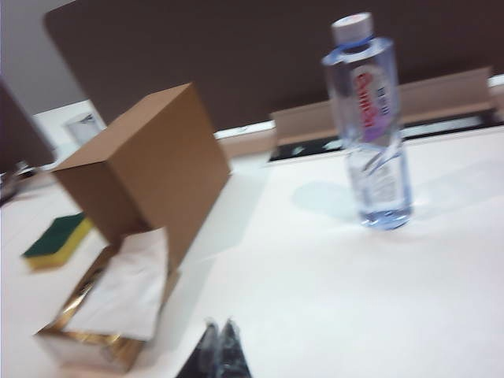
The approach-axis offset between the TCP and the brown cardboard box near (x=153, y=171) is 0.334 m.
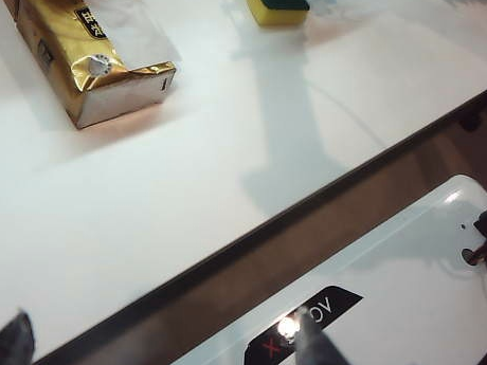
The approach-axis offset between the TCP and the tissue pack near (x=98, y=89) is 0.331 m.
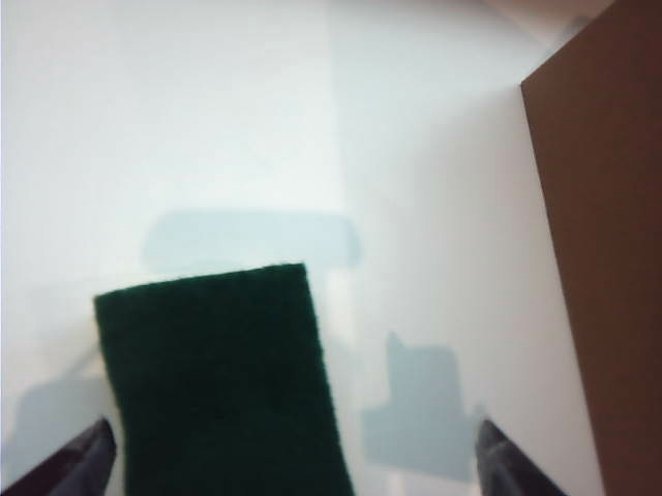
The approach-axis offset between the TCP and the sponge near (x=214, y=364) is 0.048 m.
